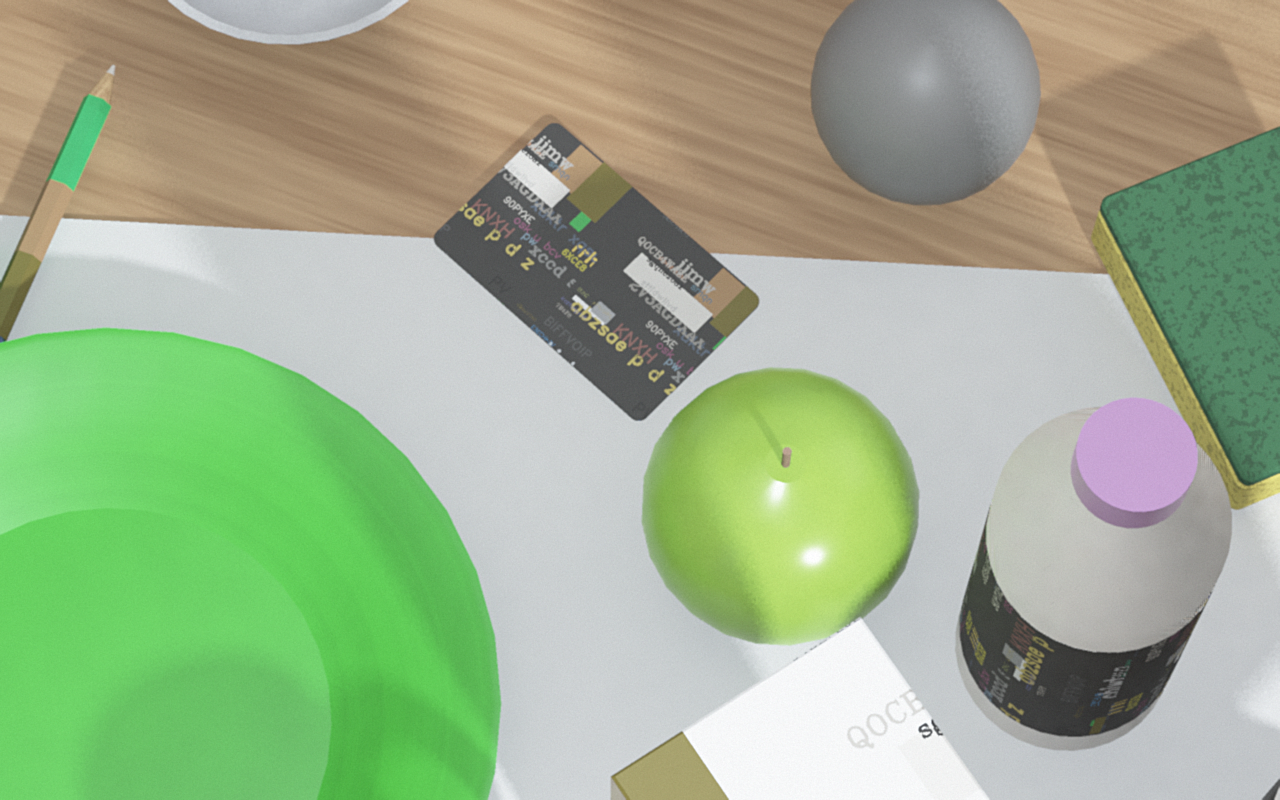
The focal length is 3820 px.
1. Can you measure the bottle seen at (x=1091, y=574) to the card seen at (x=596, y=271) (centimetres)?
22.6 centimeters
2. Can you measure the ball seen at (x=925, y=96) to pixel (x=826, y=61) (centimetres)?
3.5 centimeters
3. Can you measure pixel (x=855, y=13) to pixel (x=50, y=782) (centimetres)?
31.9 centimeters
